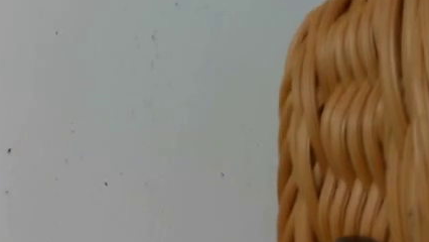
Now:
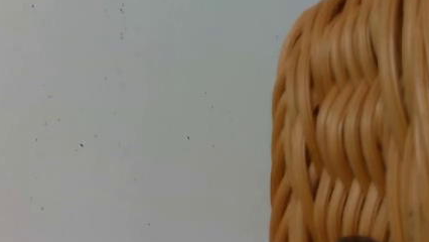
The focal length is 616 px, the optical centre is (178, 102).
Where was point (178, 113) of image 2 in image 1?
[213, 150]
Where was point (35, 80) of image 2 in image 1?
[57, 114]
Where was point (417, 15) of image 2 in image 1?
moved
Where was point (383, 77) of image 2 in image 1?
moved
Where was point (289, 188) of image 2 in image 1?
moved
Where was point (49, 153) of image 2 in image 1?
[72, 196]
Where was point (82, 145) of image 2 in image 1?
[107, 187]
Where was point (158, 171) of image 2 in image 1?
[191, 215]
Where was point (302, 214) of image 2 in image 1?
moved
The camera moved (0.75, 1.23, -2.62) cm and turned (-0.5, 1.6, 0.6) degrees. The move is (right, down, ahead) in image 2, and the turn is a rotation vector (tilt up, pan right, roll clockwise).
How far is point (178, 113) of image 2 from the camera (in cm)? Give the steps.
Match in image 1: (213, 150)
Lens distortion: small
Without the rotation = (213, 150) rotated by (0.5, -1.6, -0.6) degrees = (196, 144)
Disparity in y = 144 - 113 = 31 px
Pixels from centre = 144 - 102 = 42 px
Depth = (focal length * move down - pixels from centre * move ahead) / disparity = (616 * 1.23 - 42 * (-2.62)) / 31 = (757.68 - (-110.04)) / 31 = 867.72 / 31 = 28.0 cm
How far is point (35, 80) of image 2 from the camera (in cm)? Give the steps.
Match in image 1: (57, 114)
Lens distortion: small
Without the rotation = (57, 114) rotated by (0.5, -1.6, -0.6) degrees = (39, 110)
Disparity in y = 110 - 80 = 30 px
Pixels from centre = 110 - 102 = 8 px
Depth = (focal length * move down - pixels from centre * move ahead) / disparity = (616 * 1.23 - 8 * (-2.62)) / 30 = (757.68 - (-20.96)) / 30 = 778.64 / 30 = 26.0 cm
